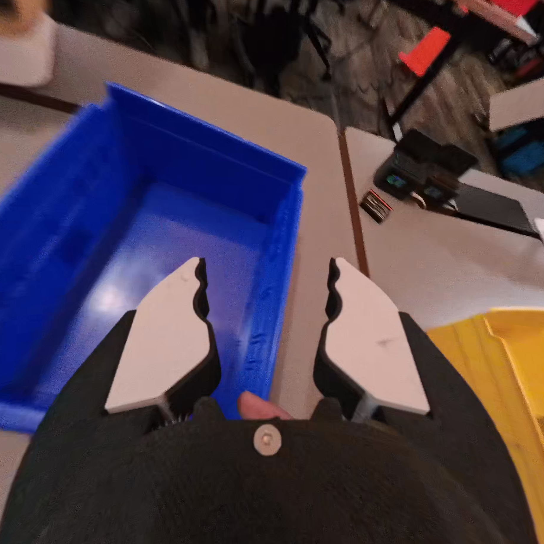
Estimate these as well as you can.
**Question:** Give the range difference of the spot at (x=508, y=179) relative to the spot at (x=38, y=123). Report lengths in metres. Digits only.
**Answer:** 2.03

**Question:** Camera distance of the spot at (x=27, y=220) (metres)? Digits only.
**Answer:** 0.18

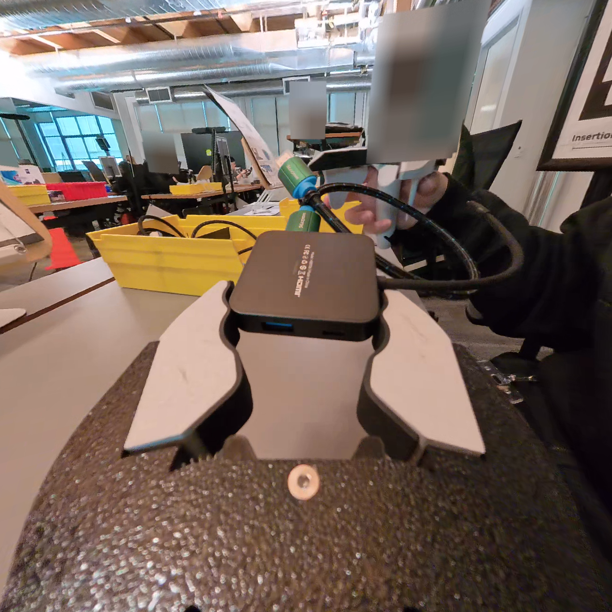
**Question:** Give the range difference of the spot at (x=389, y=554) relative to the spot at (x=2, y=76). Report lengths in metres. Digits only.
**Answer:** -4.81

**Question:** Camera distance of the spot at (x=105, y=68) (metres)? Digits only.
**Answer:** 4.87

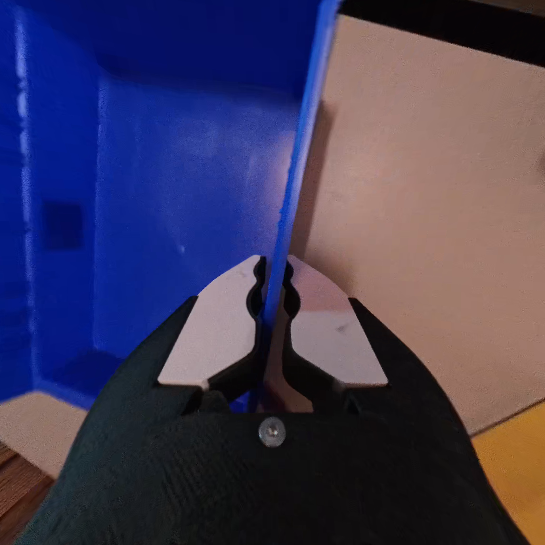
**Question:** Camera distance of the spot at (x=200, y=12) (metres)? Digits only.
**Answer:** 0.12

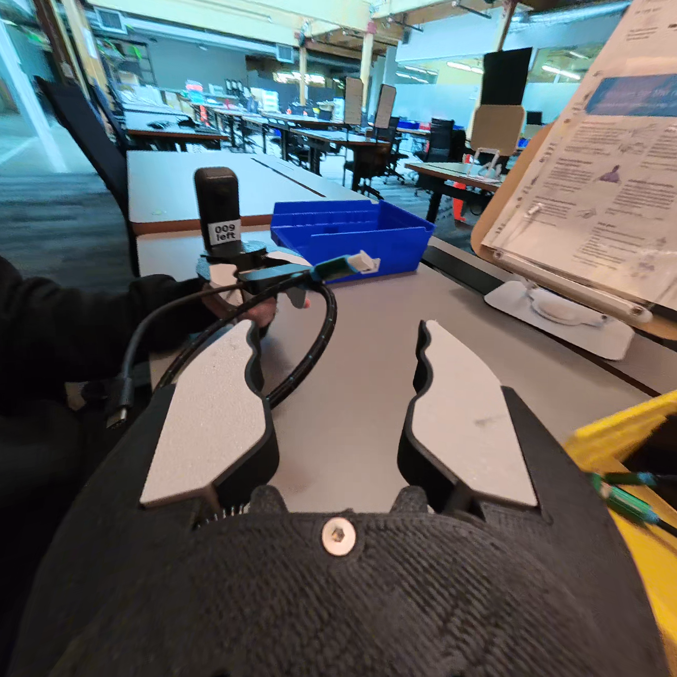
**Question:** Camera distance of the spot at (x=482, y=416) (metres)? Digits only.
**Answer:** 0.08

